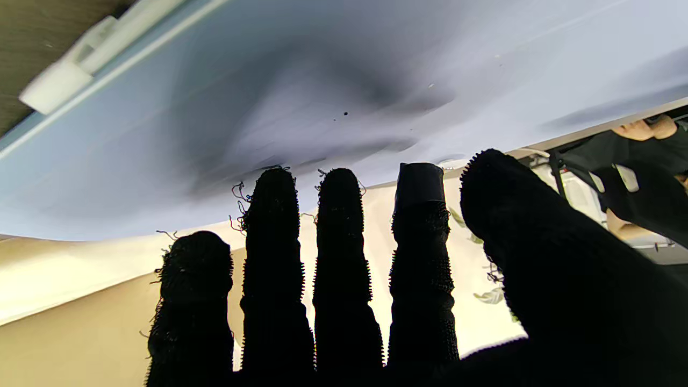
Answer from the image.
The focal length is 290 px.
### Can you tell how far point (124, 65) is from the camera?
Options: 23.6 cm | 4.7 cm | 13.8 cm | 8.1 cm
8.1 cm

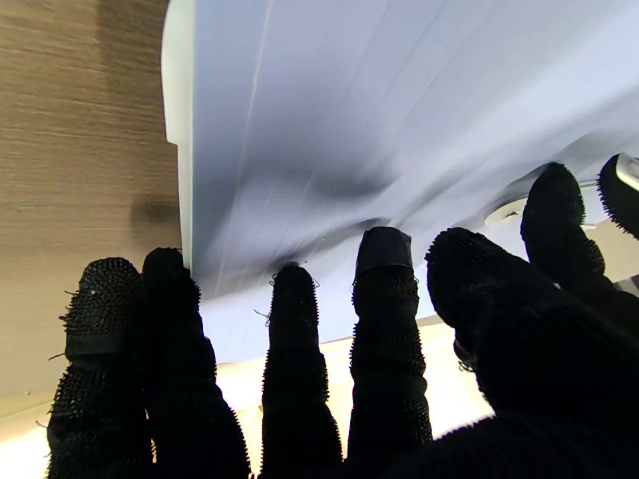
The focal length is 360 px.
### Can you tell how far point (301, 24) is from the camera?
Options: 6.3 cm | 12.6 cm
6.3 cm

